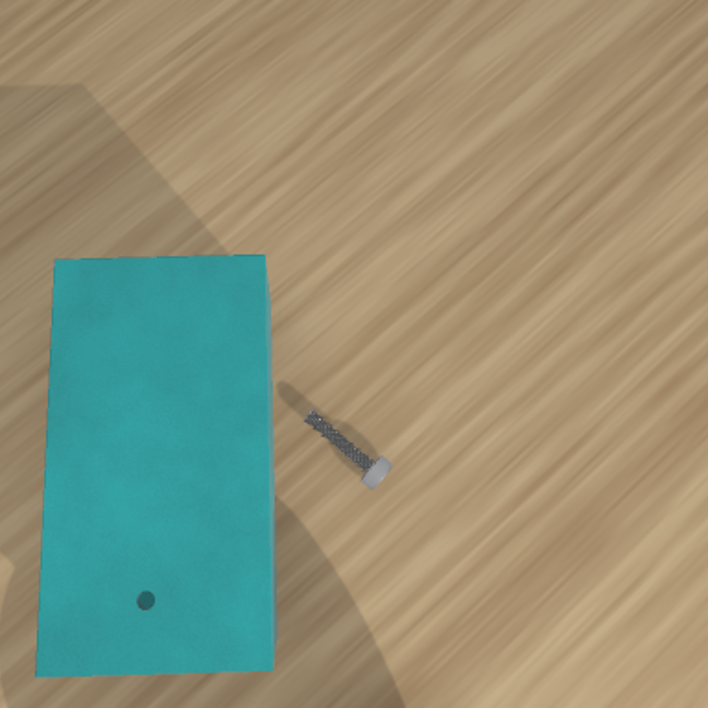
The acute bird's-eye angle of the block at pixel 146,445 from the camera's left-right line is 88 deg.
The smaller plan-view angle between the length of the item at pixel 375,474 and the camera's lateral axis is 40 deg.
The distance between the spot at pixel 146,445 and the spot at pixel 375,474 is 0.11m.
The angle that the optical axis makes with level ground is 77 deg.
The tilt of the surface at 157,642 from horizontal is 0 deg.
